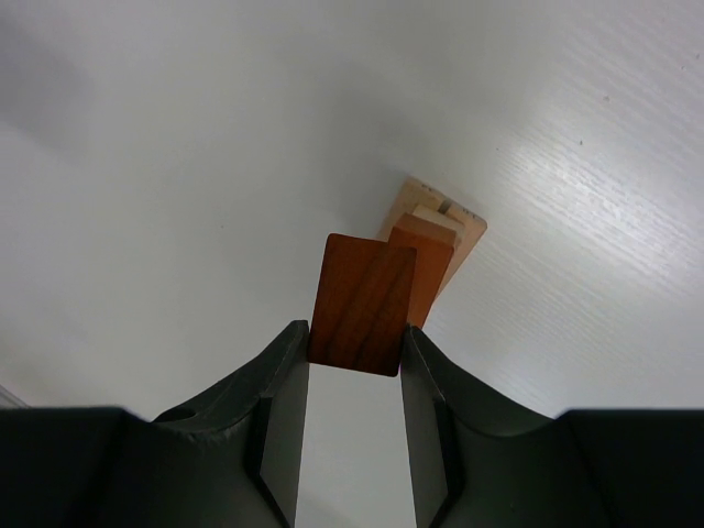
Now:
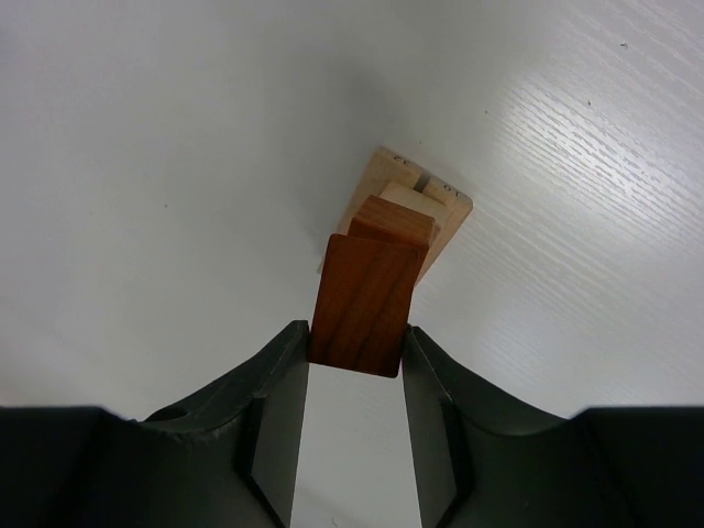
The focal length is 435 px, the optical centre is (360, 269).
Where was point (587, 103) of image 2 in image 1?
[580, 142]
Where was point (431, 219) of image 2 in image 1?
[453, 231]
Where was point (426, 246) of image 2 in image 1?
[450, 248]
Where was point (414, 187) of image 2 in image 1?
[438, 209]
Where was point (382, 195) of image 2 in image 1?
[412, 213]
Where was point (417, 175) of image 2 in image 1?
[440, 200]
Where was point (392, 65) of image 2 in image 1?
[420, 112]
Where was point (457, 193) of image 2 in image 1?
[473, 215]
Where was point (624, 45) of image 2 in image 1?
[606, 98]
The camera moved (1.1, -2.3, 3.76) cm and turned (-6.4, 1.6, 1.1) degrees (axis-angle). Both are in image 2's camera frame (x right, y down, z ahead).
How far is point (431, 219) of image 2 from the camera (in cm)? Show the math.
In image 1: (453, 231)
Lens distortion: small
Corrected for the turn = (453, 231) rotated by (6.4, -1.6, -1.1) degrees = (441, 180)
Disparity in y = 180 − 219 = -39 px
Pixels from centre = 180 − 269 = -89 px
Depth = (focal length × move down − pixels from centre × move ahead) ÷ disparity = (435 × (-2.3) − (-89) × 3.76) ÷ (-39) = (-1000.5 − (-334.64)) ÷ (-39) = -665.86 ÷ (-39) = 17.1 cm
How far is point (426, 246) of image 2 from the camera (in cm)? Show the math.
In image 1: (450, 248)
Lens distortion: small
Corrected for the turn = (450, 248) rotated by (6.4, -1.6, -1.1) degrees = (437, 197)
Disparity in y = 197 − 246 = -49 px
Pixels from centre = 197 − 269 = -72 px
Depth = (focal length × move down − pixels from centre × move ahead) ÷ disparity = (435 × (-2.3) − (-72) × 3.76) ÷ (-49) = (-1000.5 − (-270.72)) ÷ (-49) = -729.78 ÷ (-49) = 14.9 cm
